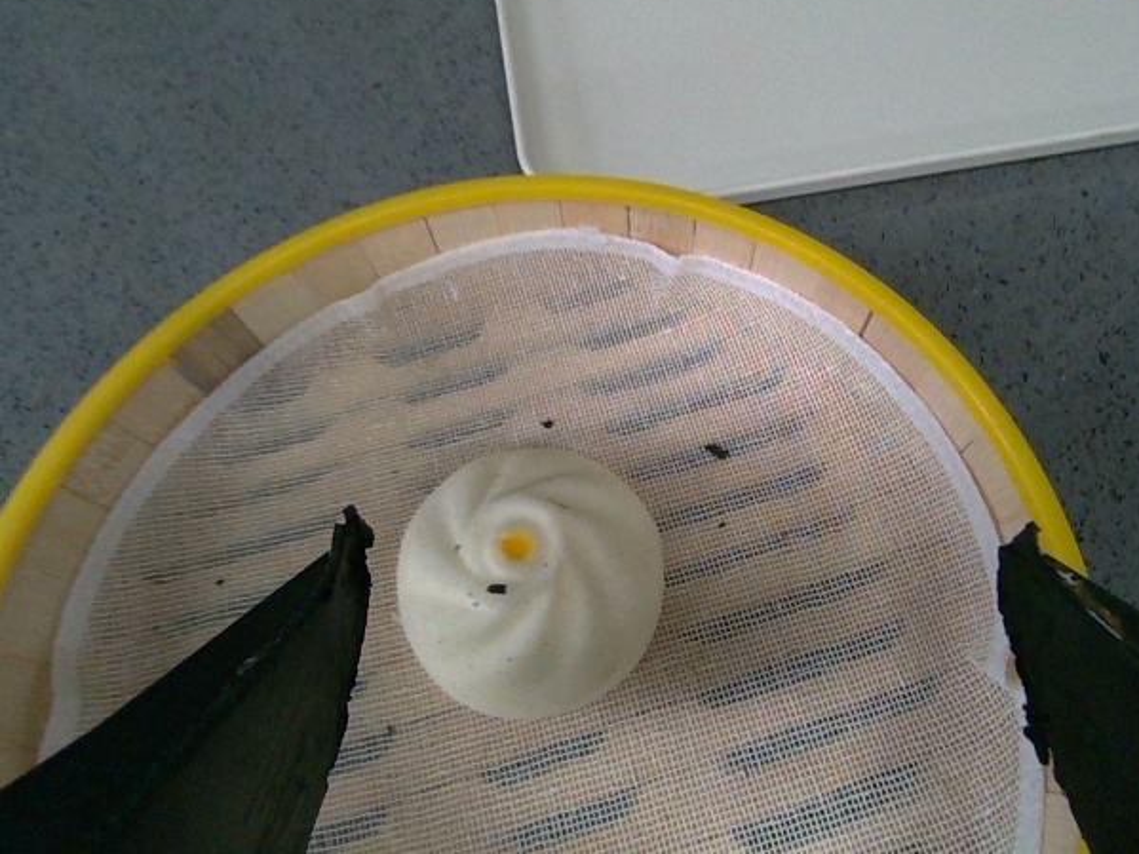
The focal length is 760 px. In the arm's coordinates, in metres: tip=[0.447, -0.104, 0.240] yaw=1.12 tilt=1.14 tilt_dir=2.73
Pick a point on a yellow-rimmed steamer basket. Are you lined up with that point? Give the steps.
Yellow-rimmed steamer basket: pixel (795, 767)
Where the gripper would land if it went straight down: (667, 711)
Offset right in the image ≈ 0.026 m
Offset up in the image ≈ -0.011 m
Image right, in the arm's axes = (cos(yaw), sin(yaw)) = (cos(1.12), sin(1.12)) = (0.436, 0.900)
Image up, in the arm's axes = (-sin(yaw), cos(yaw)) = (-0.900, 0.436)
Move = offset right * image right + offset up * image up = 0.026 * (0.436, 0.900) + (-0.011) * (-0.900, 0.436) = (0.021, 0.019) m
Target = tip + move = (0.447, -0.104) + (0.021, 0.019) = (0.468, -0.085) m
Length of the move = sqrt(0.021^2 + 0.019^2) = 0.028 m
Lined up (within 0.02 m)? 0.028 >= 0.02, so no
